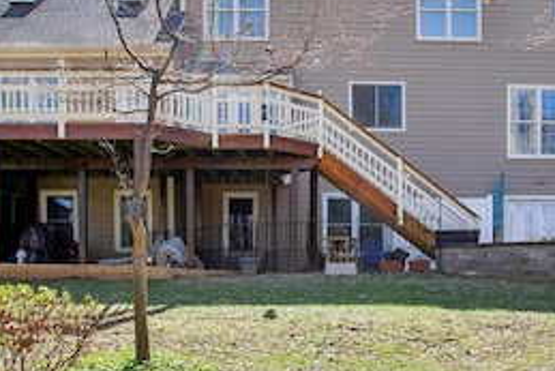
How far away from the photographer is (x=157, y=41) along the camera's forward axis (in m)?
15.2

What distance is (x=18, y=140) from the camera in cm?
1306

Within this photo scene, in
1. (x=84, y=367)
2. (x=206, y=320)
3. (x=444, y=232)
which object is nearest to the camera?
(x=84, y=367)

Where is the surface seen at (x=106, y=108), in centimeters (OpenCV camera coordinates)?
(-268, -120, 1253)

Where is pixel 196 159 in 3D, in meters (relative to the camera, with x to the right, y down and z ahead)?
(-1.49, -0.46, 14.52)

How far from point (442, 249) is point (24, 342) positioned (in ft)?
31.4

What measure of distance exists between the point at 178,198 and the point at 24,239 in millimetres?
3417

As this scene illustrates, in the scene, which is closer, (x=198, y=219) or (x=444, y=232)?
(x=444, y=232)

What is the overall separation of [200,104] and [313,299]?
15.4ft

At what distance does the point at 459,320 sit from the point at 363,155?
5.85 m

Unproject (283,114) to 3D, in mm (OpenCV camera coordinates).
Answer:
(144, -1208, 13291)

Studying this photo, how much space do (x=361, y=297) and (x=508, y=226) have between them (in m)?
8.11

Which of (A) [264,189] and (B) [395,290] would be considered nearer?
(B) [395,290]

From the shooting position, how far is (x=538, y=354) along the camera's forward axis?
6.94 metres

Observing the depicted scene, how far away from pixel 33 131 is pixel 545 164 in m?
10.8

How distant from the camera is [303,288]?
1058 cm

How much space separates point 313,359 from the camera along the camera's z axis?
6646 mm

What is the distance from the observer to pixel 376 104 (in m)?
16.8

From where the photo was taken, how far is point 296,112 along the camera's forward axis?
13760 mm

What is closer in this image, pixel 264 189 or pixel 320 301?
pixel 320 301

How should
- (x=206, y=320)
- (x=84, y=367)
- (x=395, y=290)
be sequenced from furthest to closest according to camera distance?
(x=395, y=290)
(x=206, y=320)
(x=84, y=367)

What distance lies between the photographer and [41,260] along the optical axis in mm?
15501

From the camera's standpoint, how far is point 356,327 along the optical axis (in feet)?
25.7
